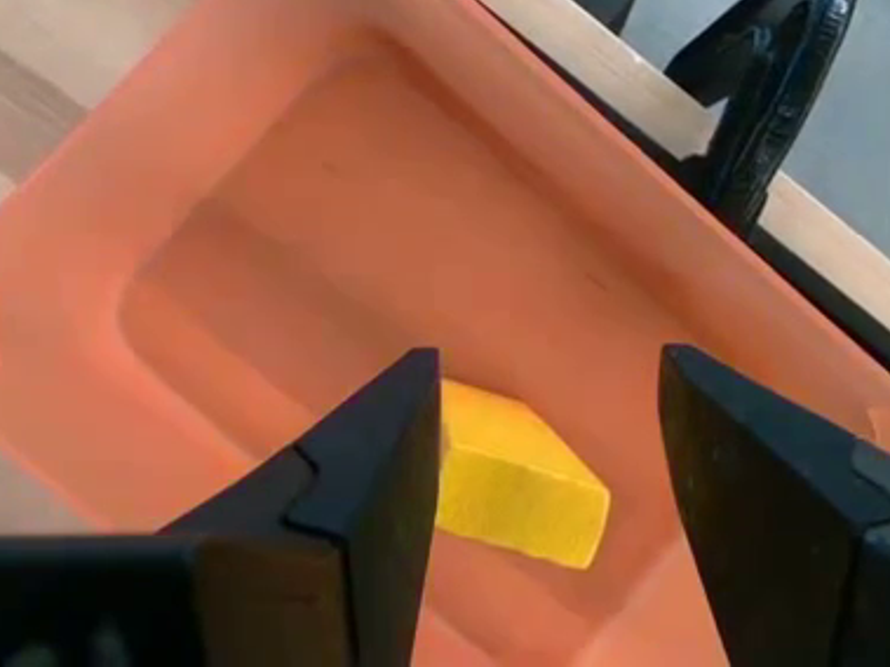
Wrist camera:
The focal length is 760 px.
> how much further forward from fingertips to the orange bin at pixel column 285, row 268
roughly 10.8 centimetres
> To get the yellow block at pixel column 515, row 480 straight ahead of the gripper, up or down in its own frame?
down
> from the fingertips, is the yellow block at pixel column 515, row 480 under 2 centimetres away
no
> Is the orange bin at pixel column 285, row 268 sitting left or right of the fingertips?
left
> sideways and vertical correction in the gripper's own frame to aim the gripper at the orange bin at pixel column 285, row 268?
6.9 centimetres to the left, 2.8 centimetres down
